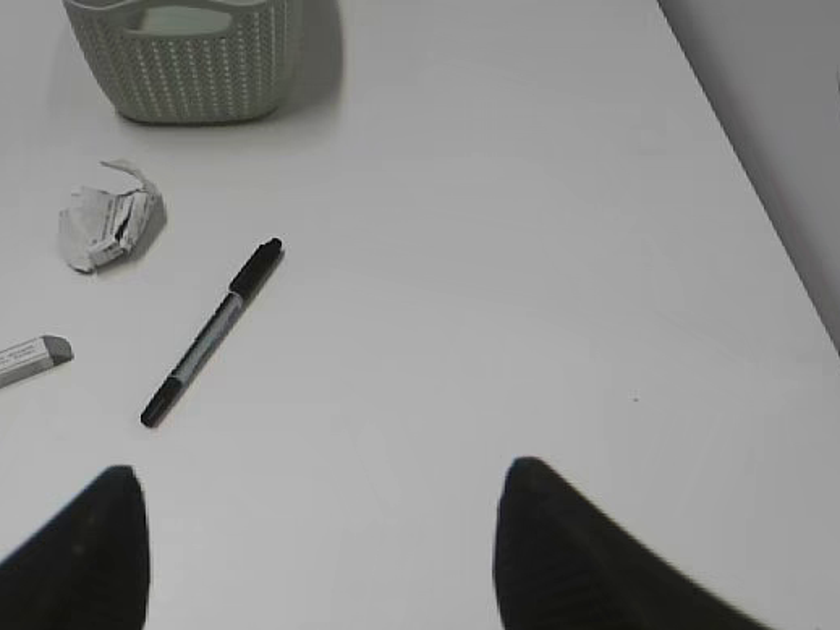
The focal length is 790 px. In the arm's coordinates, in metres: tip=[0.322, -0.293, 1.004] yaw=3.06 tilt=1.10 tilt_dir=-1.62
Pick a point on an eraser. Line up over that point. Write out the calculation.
Eraser: pixel (33, 357)
Going straight down, the gripper lands: below the picture
Gap right in the picture ≈ -0.156 m
Gap up in the picture ≈ 0.203 m
Picture right, in the arm's axes = (cos(yaw), sin(yaw)) = (cos(3.06), sin(3.06)) = (-0.997, 0.082)
Picture up, in the arm's axes = (-sin(yaw), cos(yaw)) = (-0.082, -0.997)
Move = gap right × picture right + gap up × picture up = -0.156 × (-0.997, 0.082) + 0.203 × (-0.082, -0.997) = (0.139, -0.215) m
Goal = tip + move = (0.322, -0.293) + (0.139, -0.215) = (0.461, -0.508) m
Distance to move = √(0.139² + (-0.215)²) = 0.256 m
Lined up before the move (within 0.02 m)? 0.256 ≥ 0.02, so no
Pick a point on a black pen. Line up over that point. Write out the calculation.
Black pen: pixel (263, 259)
Going straight down, the gripper lands: below the picture
Gap right in the picture ≈ -0.041 m
Gap up in the picture ≈ 0.269 m
Picture right, in the arm's axes = (cos(yaw), sin(yaw)) = (cos(3.06), sin(3.06)) = (-0.997, 0.082)
Picture up, in the arm's axes = (-sin(yaw), cos(yaw)) = (-0.082, -0.997)
Move = gap right × picture right + gap up × picture up = -0.041 × (-0.997, 0.082) + 0.269 × (-0.082, -0.997) = (0.019, -0.272) m
Goal = tip + move = (0.322, -0.293) + (0.019, -0.272) = (0.341, -0.565) m
Distance to move = √(0.019² + (-0.272)²) = 0.273 m
Lined up before the move (within 0.02 m)? 0.273 ≥ 0.02, so no
